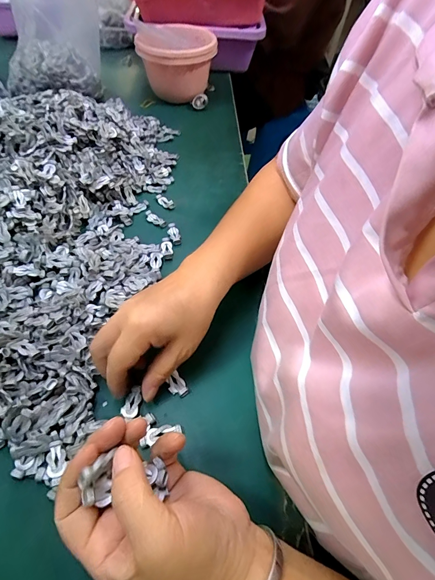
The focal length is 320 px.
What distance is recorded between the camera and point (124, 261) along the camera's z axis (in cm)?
37.8

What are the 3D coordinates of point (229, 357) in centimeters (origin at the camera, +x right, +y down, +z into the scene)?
(1.3, 6.9, 32.2)

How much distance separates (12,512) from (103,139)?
1.422 ft

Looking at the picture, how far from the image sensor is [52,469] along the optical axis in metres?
0.239

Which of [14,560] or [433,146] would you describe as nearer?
[433,146]

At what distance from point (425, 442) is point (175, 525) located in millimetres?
122

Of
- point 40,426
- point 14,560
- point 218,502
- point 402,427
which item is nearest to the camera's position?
point 402,427

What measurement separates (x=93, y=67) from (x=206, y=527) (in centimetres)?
65.6

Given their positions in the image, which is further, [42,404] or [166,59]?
[166,59]

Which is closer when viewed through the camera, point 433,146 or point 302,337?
point 433,146

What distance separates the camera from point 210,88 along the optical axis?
674mm

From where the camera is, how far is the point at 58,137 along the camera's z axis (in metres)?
0.417

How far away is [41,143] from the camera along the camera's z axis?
40.6 centimetres

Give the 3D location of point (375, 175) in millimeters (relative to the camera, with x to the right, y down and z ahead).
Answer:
(97, -70, 194)

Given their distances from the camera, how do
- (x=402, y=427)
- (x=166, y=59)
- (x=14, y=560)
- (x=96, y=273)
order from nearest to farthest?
1. (x=402, y=427)
2. (x=14, y=560)
3. (x=96, y=273)
4. (x=166, y=59)

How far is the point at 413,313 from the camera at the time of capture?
0.144 meters

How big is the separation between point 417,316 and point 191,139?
1.746ft

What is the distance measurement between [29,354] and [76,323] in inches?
2.00

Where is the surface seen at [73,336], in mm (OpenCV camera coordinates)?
(-142, 45, 312)

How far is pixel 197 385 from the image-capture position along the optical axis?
1.000 ft

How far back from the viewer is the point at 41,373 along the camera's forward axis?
292mm

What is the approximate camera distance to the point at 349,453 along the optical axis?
15.3 cm

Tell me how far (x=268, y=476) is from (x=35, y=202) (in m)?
0.383
